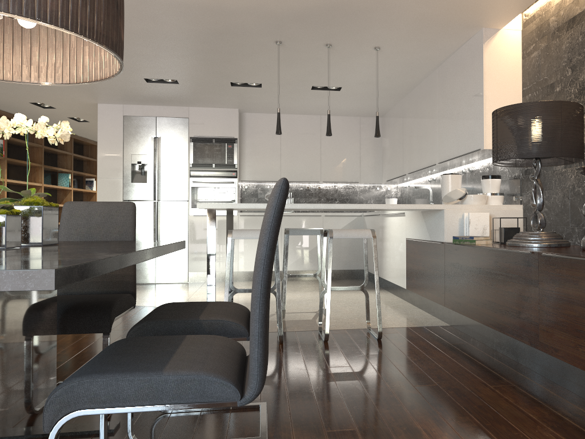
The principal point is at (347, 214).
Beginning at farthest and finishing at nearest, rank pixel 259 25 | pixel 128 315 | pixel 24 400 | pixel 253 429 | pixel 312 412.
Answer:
pixel 128 315, pixel 259 25, pixel 312 412, pixel 253 429, pixel 24 400

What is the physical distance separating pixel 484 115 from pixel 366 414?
2.86m

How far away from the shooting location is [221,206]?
3.88 m

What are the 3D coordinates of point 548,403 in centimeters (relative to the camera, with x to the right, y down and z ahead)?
(94, 88, 235)

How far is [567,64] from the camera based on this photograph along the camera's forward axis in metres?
3.66

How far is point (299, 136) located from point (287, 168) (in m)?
0.53

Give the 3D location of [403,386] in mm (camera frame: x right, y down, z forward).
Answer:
(288, 890, 2599)

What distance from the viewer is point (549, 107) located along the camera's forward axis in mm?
3180

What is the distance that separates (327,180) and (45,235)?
19.3 ft

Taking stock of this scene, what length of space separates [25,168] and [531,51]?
26.5ft

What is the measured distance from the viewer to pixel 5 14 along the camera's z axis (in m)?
1.36

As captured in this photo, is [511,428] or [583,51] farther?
[583,51]

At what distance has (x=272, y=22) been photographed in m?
4.15

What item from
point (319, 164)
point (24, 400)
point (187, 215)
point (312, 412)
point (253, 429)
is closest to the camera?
point (24, 400)

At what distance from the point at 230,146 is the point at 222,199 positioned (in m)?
0.78

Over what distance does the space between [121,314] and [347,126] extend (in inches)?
227

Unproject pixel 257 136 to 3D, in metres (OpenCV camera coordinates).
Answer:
(-1.36, -1.16, 7.55)

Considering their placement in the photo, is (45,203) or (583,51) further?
(583,51)

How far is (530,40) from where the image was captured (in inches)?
164

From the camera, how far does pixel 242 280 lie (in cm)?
727

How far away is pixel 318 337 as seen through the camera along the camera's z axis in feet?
12.2

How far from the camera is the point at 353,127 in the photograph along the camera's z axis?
780 centimetres

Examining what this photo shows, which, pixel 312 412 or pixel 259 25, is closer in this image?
pixel 312 412
